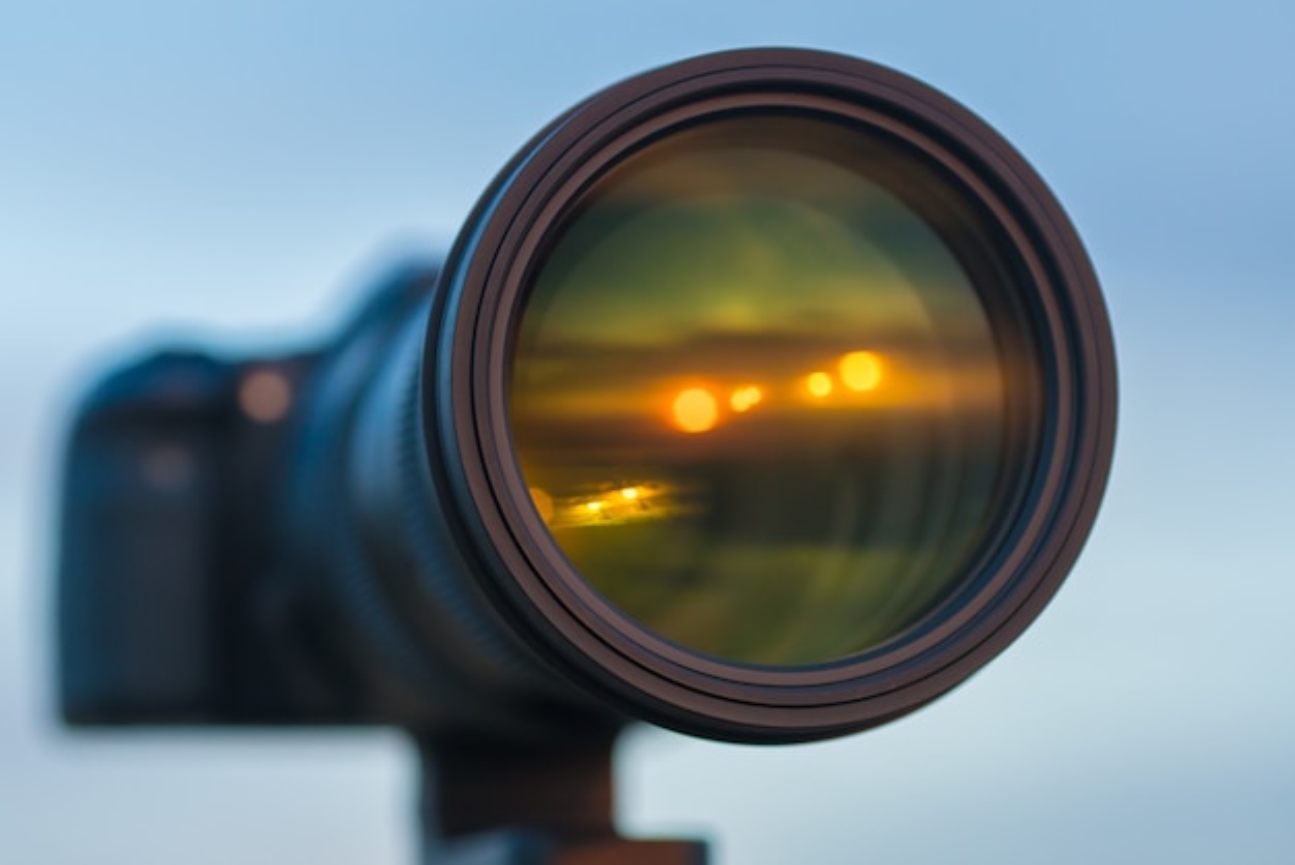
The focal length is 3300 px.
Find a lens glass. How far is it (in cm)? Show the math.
Position in the image: (762, 392)
Opposite edges: (729, 118), (799, 665)
Size in the image = sqrt((799 - 729)^2 + (665 - 118)^2) = 551 px
Physical size: about 9.5 cm
Depth = focal length * physical size / size in the image = 3300 * 9.5 / 551 = 56.9 cm
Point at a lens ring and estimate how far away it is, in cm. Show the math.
Position in the image: (524, 534)
Opposite edges: (431, 410), (1113, 392)
Size in the image = sqrt((1113 - 431)^2 + (410 - 392)^2) = 682 px
Physical size: about 10.7 cm
Depth = focal length * physical size / size in the image = 3300 * 10.7 / 682 = 51.8 cm
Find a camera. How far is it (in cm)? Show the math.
Position in the image: (623, 439)
Opposite edges: (61, 621), (1095, 299)
Size in the image = sqrt((1095 - 61)^2 + (621 - 299)^2) = 1083 px
Physical size: about 18.6 cm
Depth = focal length * physical size / size in the image = 3300 * 18.6 / 1083 = 56.7 cm
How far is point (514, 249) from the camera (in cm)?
51.1
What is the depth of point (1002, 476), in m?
0.54
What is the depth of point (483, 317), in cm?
50.7
